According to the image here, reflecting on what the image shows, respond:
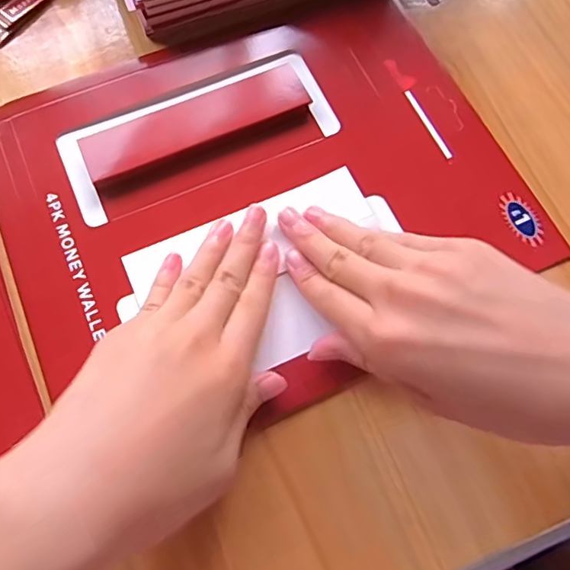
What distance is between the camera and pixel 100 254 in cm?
24.9

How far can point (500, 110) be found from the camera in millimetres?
300

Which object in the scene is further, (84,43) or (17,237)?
(84,43)

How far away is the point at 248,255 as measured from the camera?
249mm

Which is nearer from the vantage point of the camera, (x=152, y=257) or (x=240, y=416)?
(x=240, y=416)

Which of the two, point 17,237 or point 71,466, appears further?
point 17,237

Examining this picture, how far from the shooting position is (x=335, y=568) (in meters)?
0.235

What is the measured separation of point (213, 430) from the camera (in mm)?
197

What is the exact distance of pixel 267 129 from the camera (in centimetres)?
28.2

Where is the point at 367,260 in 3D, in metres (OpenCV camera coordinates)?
(0.034, -0.012, 0.235)

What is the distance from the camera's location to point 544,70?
31.2 cm

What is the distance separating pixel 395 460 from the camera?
0.817ft

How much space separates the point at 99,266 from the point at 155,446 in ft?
0.347

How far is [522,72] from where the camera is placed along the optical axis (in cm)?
31.0

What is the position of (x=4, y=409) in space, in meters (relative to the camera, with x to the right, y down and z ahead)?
(-0.121, 0.053, 0.217)

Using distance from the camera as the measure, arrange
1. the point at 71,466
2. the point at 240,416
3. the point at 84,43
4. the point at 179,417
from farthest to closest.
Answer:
the point at 84,43 > the point at 240,416 > the point at 179,417 > the point at 71,466

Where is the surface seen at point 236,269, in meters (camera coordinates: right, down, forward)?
(-0.024, -0.008, 0.244)

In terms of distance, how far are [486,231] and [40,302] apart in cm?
22.5

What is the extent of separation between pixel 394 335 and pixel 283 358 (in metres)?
0.064

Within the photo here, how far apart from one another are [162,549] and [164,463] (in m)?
0.071

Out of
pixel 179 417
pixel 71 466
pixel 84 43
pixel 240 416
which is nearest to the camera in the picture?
pixel 71 466

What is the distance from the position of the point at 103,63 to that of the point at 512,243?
0.786ft

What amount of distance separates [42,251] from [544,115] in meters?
0.279
